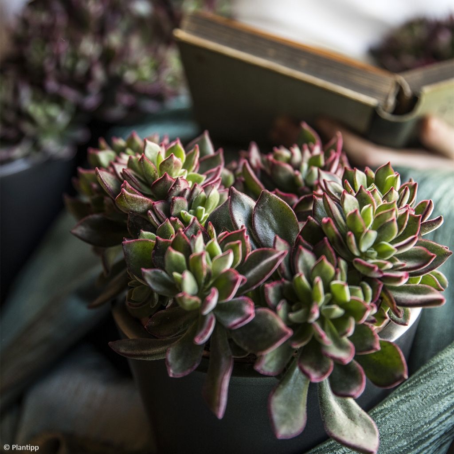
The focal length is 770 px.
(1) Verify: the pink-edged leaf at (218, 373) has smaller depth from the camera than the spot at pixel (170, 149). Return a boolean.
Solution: true
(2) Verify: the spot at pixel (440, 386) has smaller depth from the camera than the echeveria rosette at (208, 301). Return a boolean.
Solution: false
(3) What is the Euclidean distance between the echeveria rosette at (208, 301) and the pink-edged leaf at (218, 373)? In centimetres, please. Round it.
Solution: 3 centimetres
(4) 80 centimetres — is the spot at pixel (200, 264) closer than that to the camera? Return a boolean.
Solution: true
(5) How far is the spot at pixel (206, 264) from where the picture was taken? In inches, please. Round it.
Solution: 14 inches
